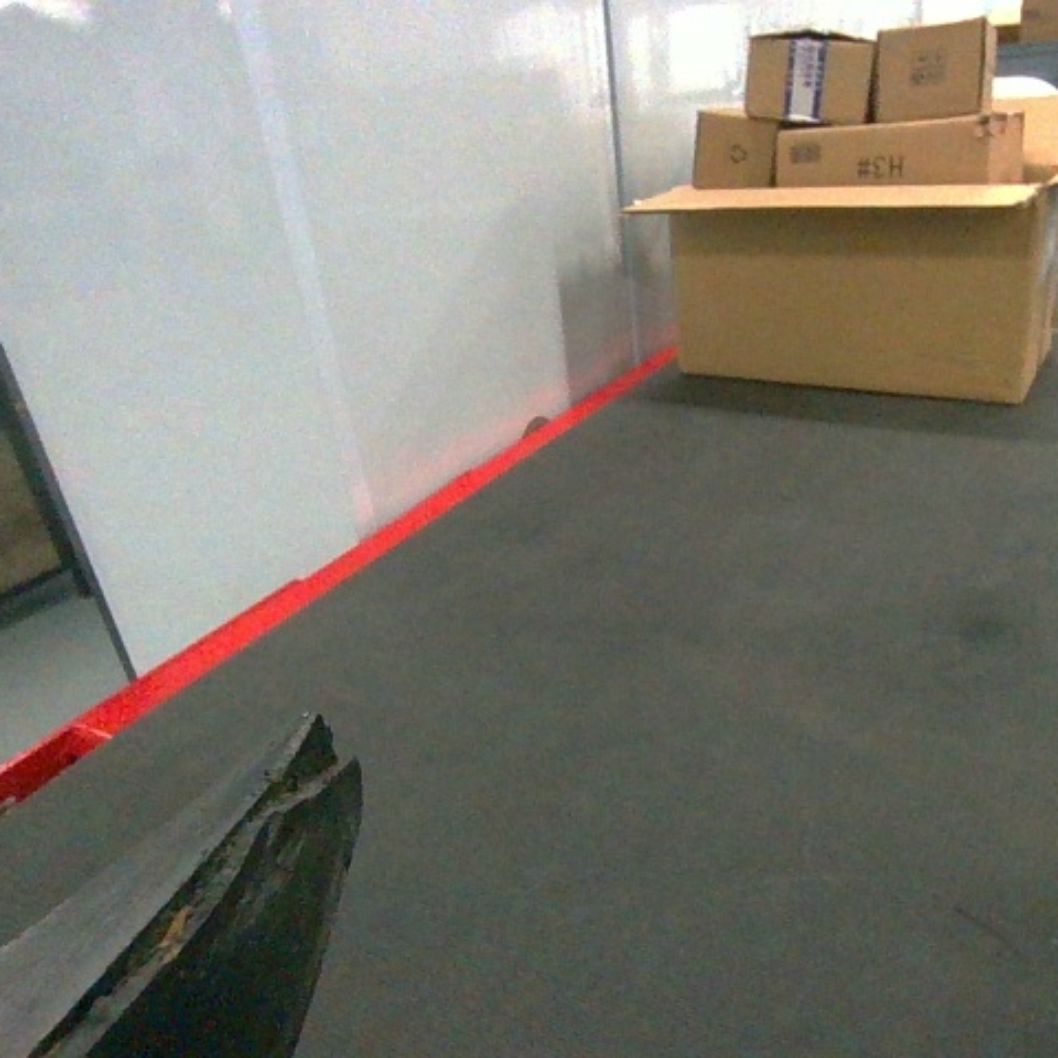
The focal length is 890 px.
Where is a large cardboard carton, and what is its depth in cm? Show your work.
Location: (735, 155)
Edge pixels: (695, 147), (774, 152)
Apparent span = sqrt((774 - 695)^2 + (152 - 147)^2) = 79 px
Actual span ≈ 10.4 cm
Depth = focal length * actual span / apparent span = 890 * 10.4 / 79 = 117.2 cm
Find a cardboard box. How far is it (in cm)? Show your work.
Location: (973, 148)
Edge pixels: (778, 155), (1022, 147)
Apparent span = sqrt((1022 - 778)^2 + (155 - 147)^2) = 244 px
Actual span ≈ 29.3 cm
Depth = focal length * actual span / apparent span = 890 * 29.3 / 244 = 106.9 cm
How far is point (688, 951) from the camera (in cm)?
42.3
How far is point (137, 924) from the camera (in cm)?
6.7
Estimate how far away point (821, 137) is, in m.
1.07
